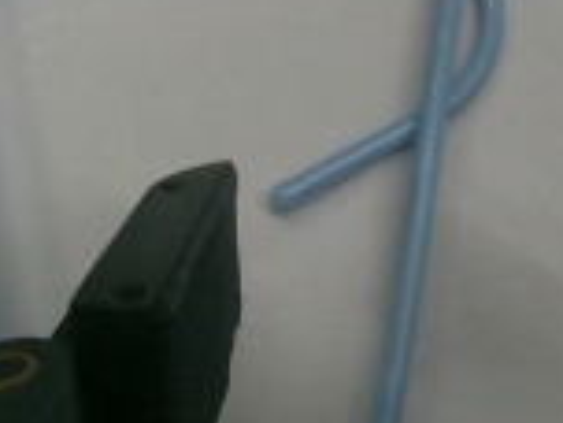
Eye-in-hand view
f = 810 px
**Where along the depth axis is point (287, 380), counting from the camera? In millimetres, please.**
135

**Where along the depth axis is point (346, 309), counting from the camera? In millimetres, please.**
137

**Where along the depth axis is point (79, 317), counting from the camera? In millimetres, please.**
72

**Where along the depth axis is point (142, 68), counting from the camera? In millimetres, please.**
145

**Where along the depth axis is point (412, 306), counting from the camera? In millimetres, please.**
134

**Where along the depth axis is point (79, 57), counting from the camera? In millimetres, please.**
145

